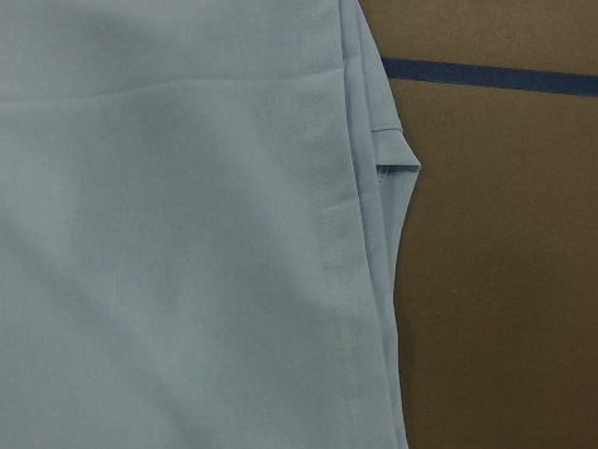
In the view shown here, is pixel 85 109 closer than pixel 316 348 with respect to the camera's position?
No

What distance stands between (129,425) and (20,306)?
7.5 cm

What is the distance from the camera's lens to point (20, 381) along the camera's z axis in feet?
0.880

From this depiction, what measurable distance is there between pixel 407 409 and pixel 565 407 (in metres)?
0.068

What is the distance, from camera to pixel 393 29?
279 millimetres

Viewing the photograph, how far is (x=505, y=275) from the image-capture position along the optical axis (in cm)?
26.3

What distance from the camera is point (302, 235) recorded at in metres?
0.266

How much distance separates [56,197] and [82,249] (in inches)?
1.12

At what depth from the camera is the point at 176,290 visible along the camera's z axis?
0.884 feet

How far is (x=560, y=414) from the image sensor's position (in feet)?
0.837

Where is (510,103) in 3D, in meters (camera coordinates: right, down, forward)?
(0.098, -0.056, 0.271)

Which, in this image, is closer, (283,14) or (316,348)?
(316,348)

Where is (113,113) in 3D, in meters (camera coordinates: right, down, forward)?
(-0.089, -0.053, 0.279)

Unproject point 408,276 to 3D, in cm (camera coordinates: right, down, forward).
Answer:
(5.0, 2.4, 26.7)

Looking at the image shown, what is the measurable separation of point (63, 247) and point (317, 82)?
0.142 m

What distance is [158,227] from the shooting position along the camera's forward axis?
0.895ft

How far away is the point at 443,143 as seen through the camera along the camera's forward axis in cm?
27.1

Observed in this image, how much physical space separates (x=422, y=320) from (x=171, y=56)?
17.2 cm

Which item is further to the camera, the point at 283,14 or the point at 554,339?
the point at 283,14

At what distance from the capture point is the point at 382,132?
0.881ft

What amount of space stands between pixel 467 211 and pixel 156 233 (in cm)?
14.4
